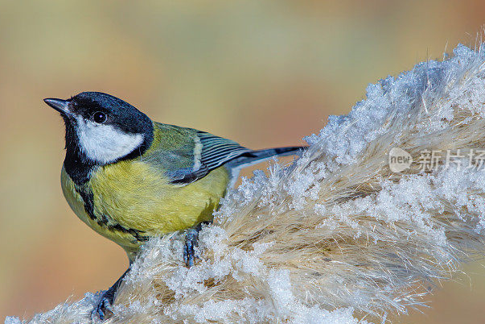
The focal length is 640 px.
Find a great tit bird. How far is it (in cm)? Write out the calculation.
Pixel: (143, 174)
Opposite edges: (66, 155), (297, 152)
Span in pixels = sqrt((297 - 66)^2 + (155 - 152)^2) = 231 px
Real span ≈ 9.6 cm
Depth = focal length * real span / span in pixels = 640 * 9.6 / 231 = 26.6 cm
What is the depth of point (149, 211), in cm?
25.2
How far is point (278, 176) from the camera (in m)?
0.202
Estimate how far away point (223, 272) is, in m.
0.197
